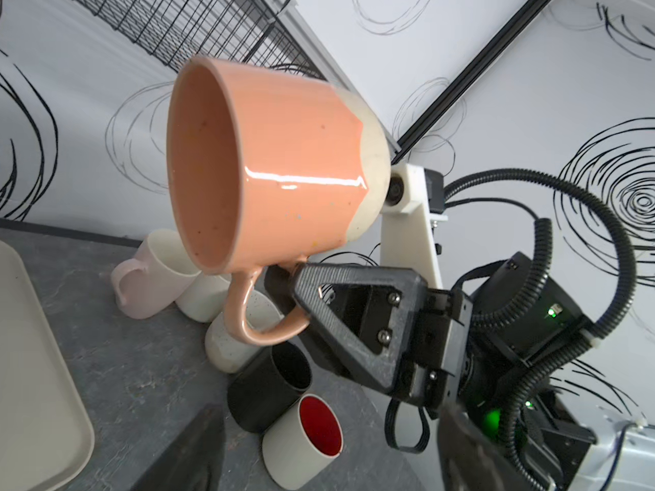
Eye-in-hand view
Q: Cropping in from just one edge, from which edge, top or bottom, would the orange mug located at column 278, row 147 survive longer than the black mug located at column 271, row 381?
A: Bottom.
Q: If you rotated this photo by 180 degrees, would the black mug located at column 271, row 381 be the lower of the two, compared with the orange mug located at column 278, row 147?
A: No.
